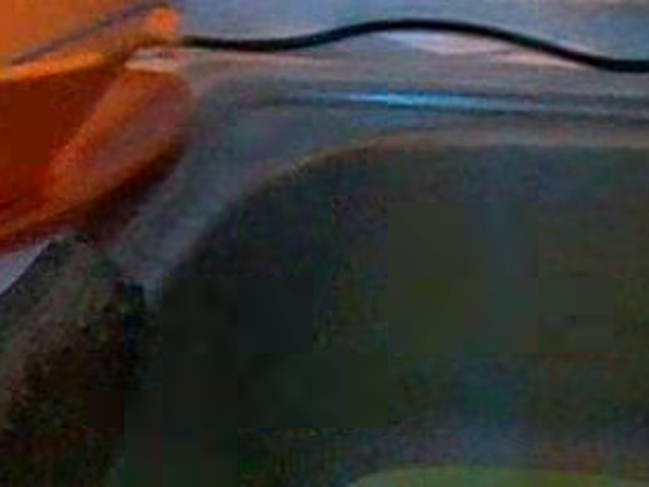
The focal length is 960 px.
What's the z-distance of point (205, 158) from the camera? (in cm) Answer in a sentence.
Point (205, 158) is at a depth of 34.7 centimetres.

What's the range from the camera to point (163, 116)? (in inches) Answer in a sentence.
From where the picture was taken, point (163, 116) is about 12.8 inches away.

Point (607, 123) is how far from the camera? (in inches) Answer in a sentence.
In this image, the depth of point (607, 123) is roughly 14.7 inches.

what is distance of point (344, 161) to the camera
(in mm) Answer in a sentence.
From the viewpoint of this photo, point (344, 161) is 361 millimetres away.

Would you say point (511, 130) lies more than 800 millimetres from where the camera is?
No.

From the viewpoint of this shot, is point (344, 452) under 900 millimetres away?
Yes.

